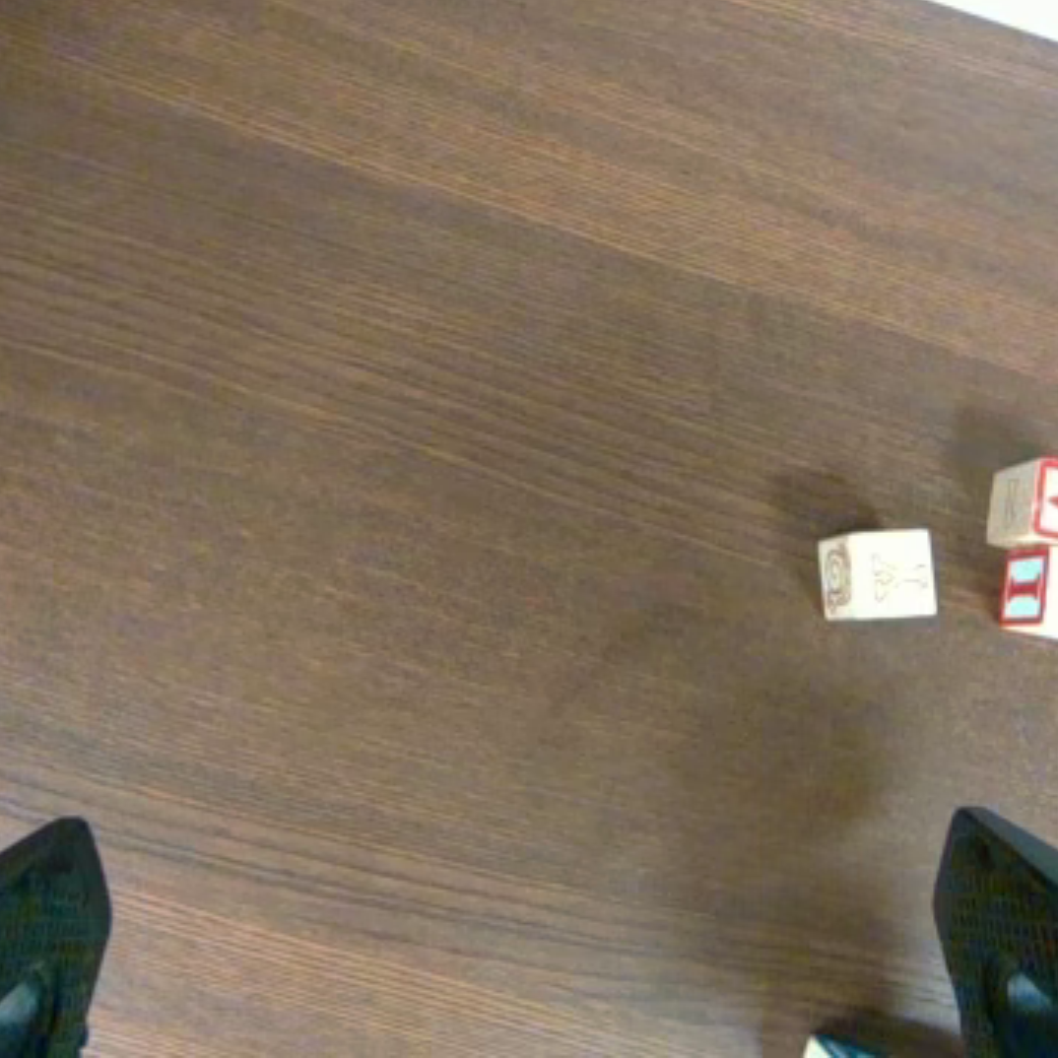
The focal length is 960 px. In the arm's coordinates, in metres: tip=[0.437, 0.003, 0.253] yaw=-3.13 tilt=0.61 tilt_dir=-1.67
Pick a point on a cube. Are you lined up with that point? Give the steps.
Cube: pixel (876, 565)
Spot straight below the gripper: (469, 724)
Gap right in the image ~ 0.143 m
Gap up in the image ~ 0.057 m
Image right, in the arm's axes = (cos(yaw), sin(yaw)) = (cos(-3.13), sin(-3.13)) = (-1.000, -0.012)
Image up, in the arm's axes = (-sin(yaw), cos(yaw)) = (0.012, -1.000)
Move = gap right * image right + gap up * image up = 0.143 * (-1.000, -0.012) + 0.057 * (0.012, -1.000) = (-0.142, -0.059) m
New position = tip + move = (0.437, 0.003) + (-0.142, -0.059) = (0.295, -0.056) m
Length of the move = sqrt((-0.142)**2 + (-0.059)**2) = 0.154 m
Lined up (within 0.02 m)? 0.154 >= 0.02, so no
